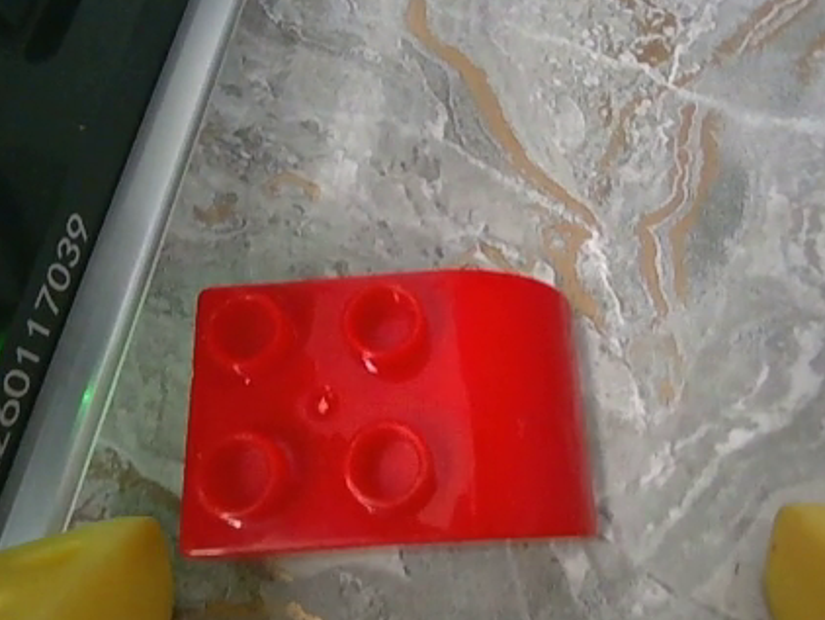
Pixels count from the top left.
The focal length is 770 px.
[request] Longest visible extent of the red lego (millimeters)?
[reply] 48
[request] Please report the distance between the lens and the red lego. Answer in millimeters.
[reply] 87
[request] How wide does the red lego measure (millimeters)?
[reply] 30
